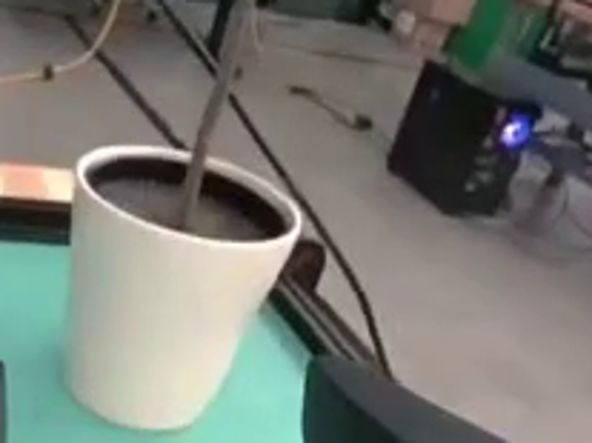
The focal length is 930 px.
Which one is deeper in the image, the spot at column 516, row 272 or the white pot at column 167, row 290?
The spot at column 516, row 272.

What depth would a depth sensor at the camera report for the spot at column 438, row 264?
10.3 ft.

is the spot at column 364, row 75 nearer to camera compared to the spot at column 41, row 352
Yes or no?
No.

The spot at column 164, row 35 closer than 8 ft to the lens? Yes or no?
No.

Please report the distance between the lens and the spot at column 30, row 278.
2.1 ft.

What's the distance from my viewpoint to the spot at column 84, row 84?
12.1 ft.

